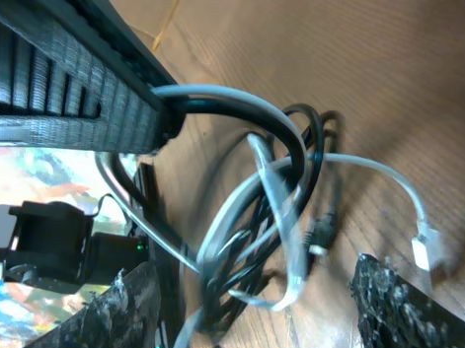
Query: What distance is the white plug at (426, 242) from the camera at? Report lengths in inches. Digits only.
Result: 6.4
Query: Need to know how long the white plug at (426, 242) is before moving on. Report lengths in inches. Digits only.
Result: 0.8
